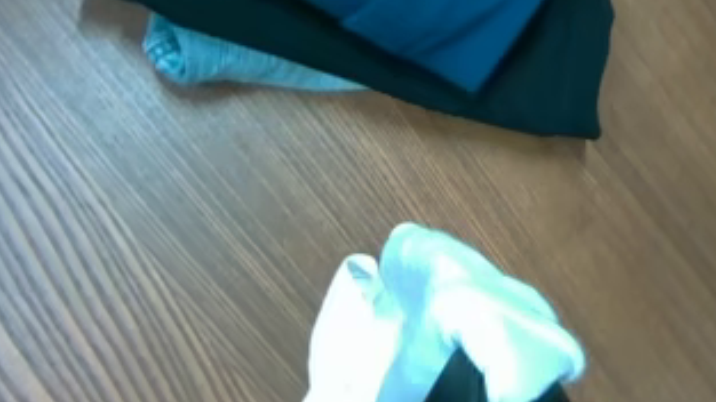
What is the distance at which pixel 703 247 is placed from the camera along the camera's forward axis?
47.0cm

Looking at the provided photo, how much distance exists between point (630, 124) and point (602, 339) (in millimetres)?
141

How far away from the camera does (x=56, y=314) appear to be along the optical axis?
16.25 inches

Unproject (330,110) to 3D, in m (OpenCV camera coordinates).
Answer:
(-0.015, -0.053, 0.441)

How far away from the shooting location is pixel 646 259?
0.463m

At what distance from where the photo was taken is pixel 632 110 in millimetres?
472

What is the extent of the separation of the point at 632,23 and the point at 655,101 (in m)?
0.056

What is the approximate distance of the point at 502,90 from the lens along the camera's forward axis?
1.334ft

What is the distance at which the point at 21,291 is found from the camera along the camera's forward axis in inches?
16.20

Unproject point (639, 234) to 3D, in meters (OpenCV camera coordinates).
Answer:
(0.182, 0.023, 0.464)

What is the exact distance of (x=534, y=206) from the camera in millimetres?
455

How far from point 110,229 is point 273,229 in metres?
0.081

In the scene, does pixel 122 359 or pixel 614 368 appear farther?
pixel 614 368

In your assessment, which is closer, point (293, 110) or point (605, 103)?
point (293, 110)

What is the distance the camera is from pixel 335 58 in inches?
15.55

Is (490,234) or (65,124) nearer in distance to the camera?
(65,124)

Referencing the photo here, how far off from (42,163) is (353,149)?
15.9cm

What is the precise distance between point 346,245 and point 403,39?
126mm

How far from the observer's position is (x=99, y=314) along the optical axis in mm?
416

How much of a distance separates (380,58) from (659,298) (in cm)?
23.8

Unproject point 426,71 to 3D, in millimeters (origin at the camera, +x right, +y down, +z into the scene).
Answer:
(38, -70, 402)
